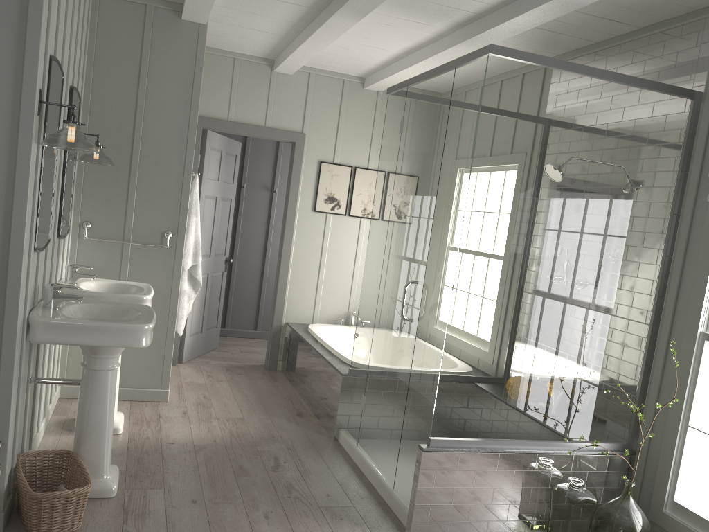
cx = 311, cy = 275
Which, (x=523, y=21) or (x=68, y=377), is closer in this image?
(x=523, y=21)

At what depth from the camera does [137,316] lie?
3.12m

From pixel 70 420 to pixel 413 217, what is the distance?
2.50m

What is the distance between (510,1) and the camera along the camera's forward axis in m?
3.35

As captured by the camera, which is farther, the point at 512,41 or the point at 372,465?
the point at 512,41

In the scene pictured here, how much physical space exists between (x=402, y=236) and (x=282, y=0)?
1.67 meters

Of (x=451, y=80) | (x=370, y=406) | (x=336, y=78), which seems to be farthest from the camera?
(x=336, y=78)

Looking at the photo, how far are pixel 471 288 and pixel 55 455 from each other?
7.08 feet

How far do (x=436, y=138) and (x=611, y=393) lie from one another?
1.63 m

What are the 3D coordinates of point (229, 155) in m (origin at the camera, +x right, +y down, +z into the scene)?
(-0.79, -1.15, 5.88)

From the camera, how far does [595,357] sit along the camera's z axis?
3162mm

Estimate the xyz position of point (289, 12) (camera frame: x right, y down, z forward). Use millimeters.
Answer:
(-142, -1725, 4009)

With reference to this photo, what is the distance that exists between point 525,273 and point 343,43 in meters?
2.49

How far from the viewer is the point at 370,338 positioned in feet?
12.6

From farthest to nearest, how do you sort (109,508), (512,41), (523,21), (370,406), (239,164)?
1. (239,164)
2. (512,41)
3. (370,406)
4. (523,21)
5. (109,508)

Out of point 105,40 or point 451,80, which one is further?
point 105,40

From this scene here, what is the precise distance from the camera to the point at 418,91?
3.49m

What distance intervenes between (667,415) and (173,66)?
12.0ft

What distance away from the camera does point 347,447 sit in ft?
13.0

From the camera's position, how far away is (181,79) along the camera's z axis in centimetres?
422

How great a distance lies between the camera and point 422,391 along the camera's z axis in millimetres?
3091

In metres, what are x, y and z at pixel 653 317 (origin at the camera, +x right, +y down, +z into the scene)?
(1.79, 0.22, 3.21)

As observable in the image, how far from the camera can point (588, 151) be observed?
2.99 metres
